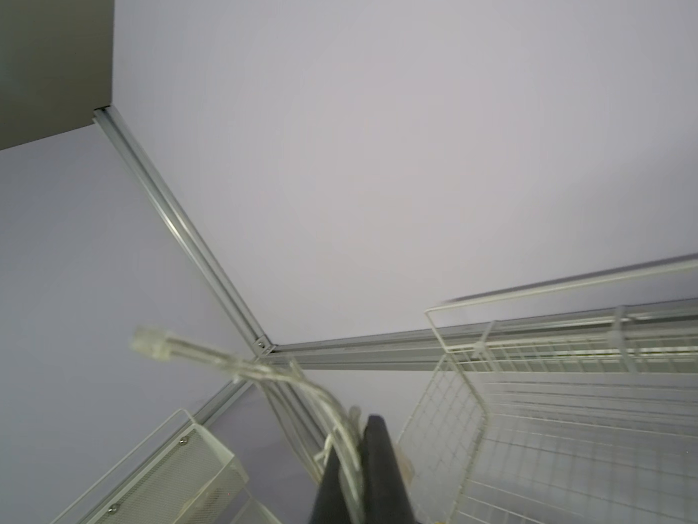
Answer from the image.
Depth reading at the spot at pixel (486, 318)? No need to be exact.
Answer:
Maybe 12 inches.
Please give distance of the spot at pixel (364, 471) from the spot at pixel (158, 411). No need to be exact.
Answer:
Close to 26 inches.
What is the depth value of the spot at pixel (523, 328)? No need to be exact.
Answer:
Close to 11 inches.
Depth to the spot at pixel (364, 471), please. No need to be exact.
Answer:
The depth is 3 inches.
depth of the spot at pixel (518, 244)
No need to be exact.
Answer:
Approximately 10 inches.
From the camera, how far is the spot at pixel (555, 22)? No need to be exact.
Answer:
The camera is 7 inches from the spot at pixel (555, 22).
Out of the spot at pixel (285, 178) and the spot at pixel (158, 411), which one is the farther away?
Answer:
The spot at pixel (158, 411), by depth.
